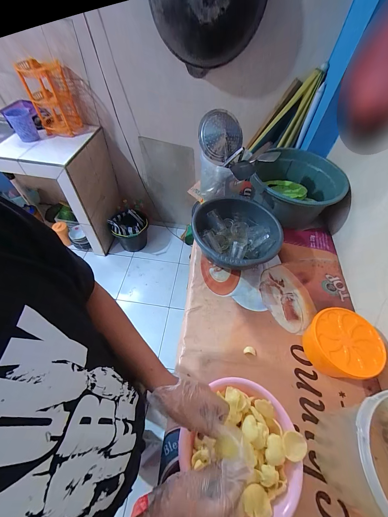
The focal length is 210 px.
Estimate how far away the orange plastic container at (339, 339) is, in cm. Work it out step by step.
Endpoints: (302, 344), (384, 344)
True span ≈ 26.2 cm
Span in pixels = 384 − 302 = 82 px
Distance from the camera = focal length × true span / span in pixels = 210 × 26.2 / 82 = 67.1 cm
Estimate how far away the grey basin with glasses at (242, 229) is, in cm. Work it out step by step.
Endpoints: (192, 233), (283, 233)
True span ≈ 37.8 cm
Span in pixels = 283 − 192 = 91 px
Distance from the camera = focal length × true span / span in pixels = 210 × 37.8 / 91 = 87.2 cm
